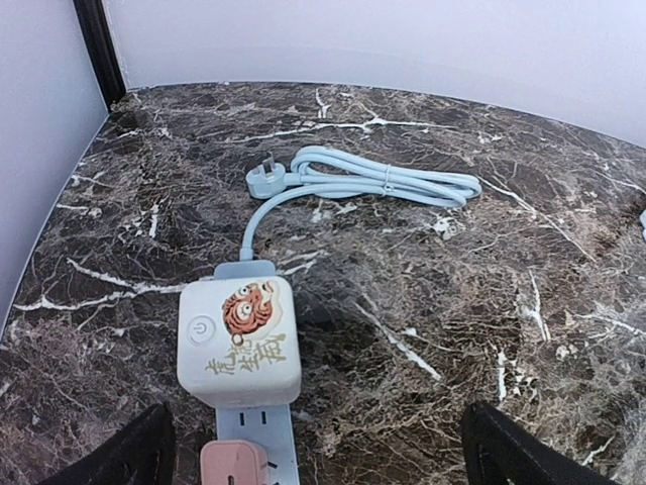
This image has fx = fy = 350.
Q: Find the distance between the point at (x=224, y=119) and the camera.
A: 38.3 centimetres.
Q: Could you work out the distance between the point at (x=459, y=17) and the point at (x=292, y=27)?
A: 22.9 centimetres.
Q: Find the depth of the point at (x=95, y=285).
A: 25.2 centimetres.
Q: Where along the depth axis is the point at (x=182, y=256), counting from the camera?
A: 27.4 centimetres.
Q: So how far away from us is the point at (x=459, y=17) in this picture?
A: 37.1 centimetres.
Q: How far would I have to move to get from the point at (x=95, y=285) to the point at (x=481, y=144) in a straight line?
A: 44.5 centimetres.
